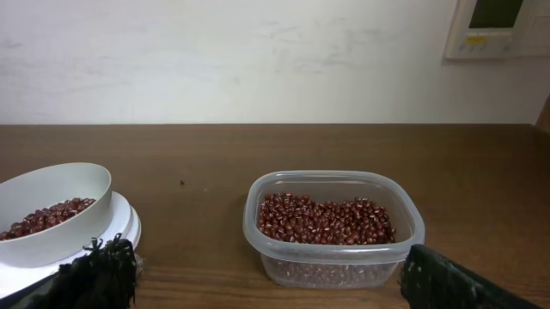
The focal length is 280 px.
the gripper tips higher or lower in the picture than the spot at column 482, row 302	higher
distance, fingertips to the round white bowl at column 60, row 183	32.9cm
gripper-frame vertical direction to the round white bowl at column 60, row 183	down
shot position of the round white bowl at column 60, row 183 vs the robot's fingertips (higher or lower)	higher
